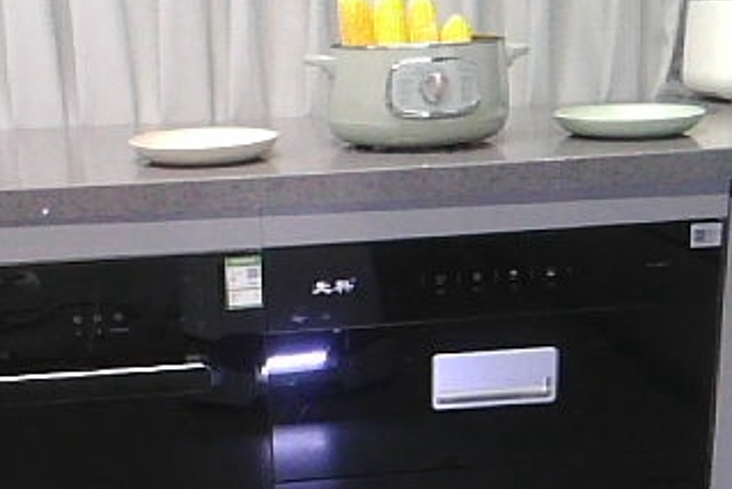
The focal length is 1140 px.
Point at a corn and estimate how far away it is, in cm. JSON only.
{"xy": [354, 14], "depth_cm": 149.6}
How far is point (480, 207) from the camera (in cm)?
138.8
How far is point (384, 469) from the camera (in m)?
1.479
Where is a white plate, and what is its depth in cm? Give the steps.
Location: (604, 122)
Endpoints: (556, 120), (698, 120)
Apparent size = 698 - 556 = 142 px
Real size ≈ 17.9 cm
Depth = focal length × real size / apparent size = 1140 × 17.9 / 142 = 143.7 cm
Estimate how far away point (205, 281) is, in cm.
138.1
